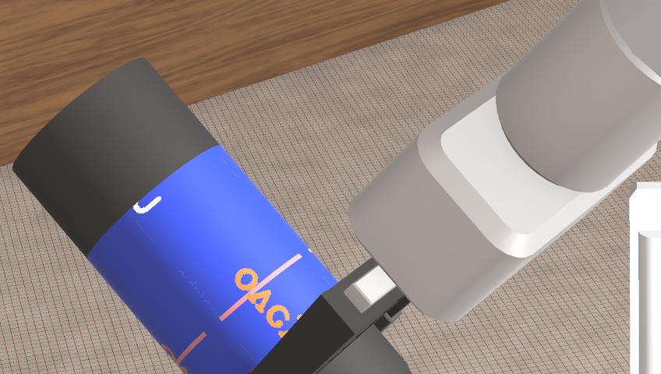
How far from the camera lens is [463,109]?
77.5 centimetres

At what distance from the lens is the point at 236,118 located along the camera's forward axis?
4.258 metres

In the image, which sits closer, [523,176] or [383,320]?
[523,176]

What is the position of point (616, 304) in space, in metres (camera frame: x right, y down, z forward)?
(0.393, 0.161, 3.560)

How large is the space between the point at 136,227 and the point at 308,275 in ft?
0.195

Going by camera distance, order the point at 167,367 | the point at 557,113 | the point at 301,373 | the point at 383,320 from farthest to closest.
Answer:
the point at 167,367, the point at 383,320, the point at 301,373, the point at 557,113

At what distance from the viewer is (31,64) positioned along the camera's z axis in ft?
13.459

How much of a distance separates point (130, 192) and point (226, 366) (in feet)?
0.216

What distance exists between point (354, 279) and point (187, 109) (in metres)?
0.128

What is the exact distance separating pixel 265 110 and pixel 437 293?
138.69 inches

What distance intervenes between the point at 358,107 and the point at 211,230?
342.4cm

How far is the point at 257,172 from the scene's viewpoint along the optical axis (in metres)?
4.047

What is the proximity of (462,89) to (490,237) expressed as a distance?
3.585m

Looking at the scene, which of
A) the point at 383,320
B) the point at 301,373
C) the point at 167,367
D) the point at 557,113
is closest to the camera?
the point at 557,113

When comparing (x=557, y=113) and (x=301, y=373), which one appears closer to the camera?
(x=557, y=113)

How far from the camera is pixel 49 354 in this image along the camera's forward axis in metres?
3.508

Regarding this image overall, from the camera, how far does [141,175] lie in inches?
33.86

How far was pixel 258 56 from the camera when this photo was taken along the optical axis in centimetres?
438.8

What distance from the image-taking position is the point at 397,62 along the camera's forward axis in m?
4.458

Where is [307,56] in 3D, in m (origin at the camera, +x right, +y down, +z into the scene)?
(-0.040, -0.224, 4.456)

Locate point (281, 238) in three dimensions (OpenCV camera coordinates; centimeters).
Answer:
(-1.7, 1.7, 87.0)

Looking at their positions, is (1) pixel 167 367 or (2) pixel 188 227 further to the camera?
(1) pixel 167 367

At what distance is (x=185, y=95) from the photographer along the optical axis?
431.4 centimetres
